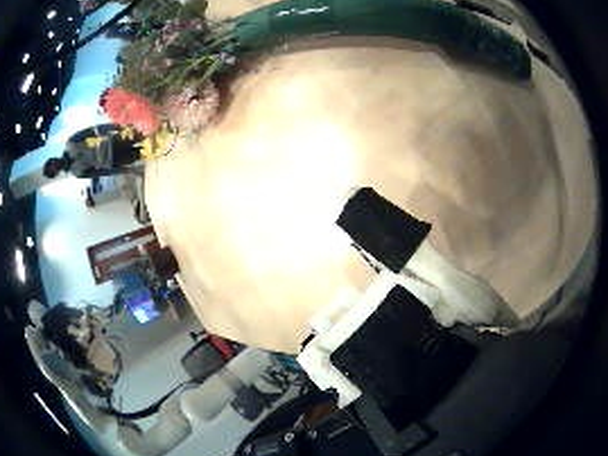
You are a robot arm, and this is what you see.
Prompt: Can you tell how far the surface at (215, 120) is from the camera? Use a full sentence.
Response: Seen from the camera, the surface at (215, 120) lies at a depth of 19.5 centimetres.

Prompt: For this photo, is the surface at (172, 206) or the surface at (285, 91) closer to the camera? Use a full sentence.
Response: The nearer to the camera, of the surface at (172, 206) and the surface at (285, 91), is the surface at (285, 91).

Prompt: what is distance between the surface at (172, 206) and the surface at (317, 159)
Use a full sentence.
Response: From the surface at (172, 206) to the surface at (317, 159) it is 45.8 centimetres.

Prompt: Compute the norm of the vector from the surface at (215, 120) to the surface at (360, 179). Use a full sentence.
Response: Going straight from the surface at (215, 120) to the surface at (360, 179) covers 21.5 centimetres.

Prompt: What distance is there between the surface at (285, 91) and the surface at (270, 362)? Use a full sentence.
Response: The real-world distance between the surface at (285, 91) and the surface at (270, 362) is approximately 63.7 centimetres.

